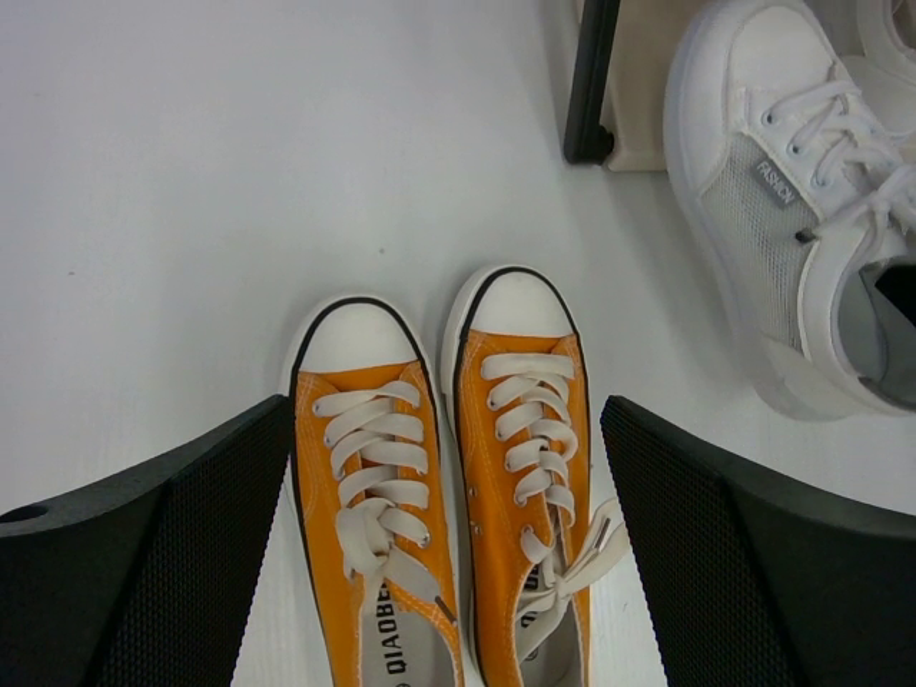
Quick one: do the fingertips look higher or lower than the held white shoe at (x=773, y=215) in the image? lower
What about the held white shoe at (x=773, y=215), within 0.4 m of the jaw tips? yes
